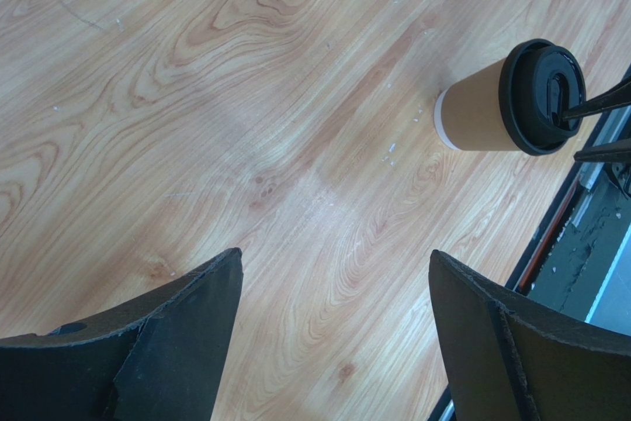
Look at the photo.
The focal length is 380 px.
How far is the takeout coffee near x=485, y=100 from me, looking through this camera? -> 29.7 cm.
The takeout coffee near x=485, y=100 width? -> 8.1 cm.
